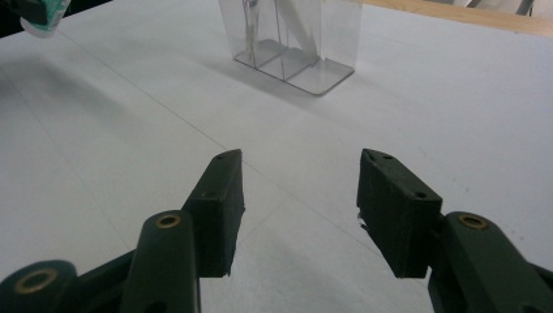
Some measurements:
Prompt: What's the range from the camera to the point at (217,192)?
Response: about 3.0 in

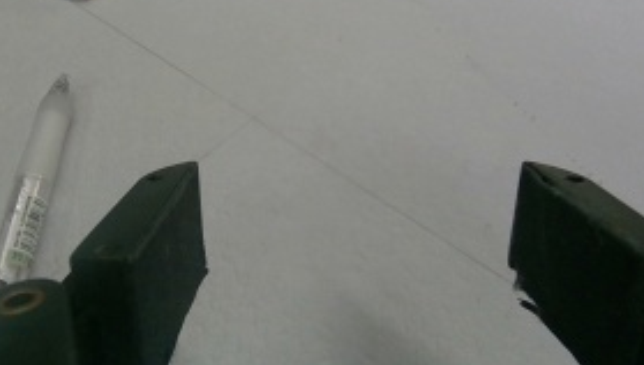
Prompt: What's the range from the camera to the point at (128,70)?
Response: about 8.2 in

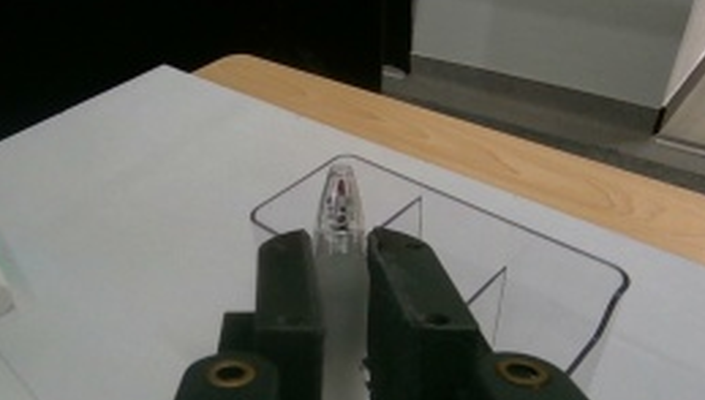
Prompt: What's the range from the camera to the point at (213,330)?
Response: about 12.6 in

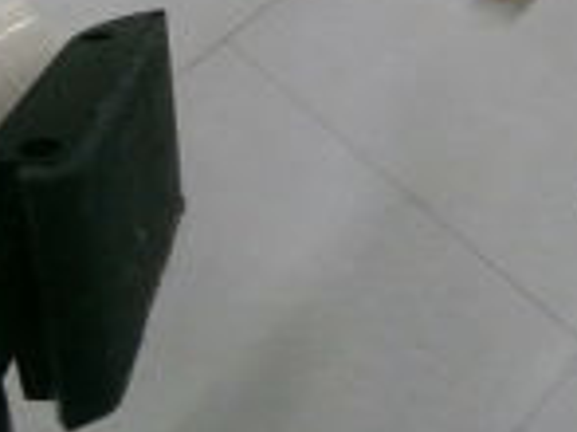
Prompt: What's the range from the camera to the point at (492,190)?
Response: about 6.2 in

